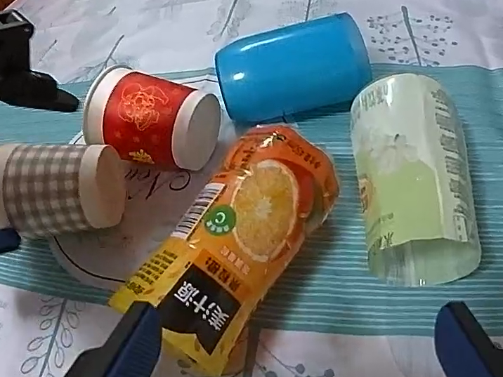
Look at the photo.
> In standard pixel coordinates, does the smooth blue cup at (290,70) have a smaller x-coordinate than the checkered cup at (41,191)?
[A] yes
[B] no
[B]
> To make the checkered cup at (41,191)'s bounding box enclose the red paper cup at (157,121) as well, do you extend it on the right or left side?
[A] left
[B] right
[B]
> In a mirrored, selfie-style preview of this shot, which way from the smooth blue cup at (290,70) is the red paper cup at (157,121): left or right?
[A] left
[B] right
[B]
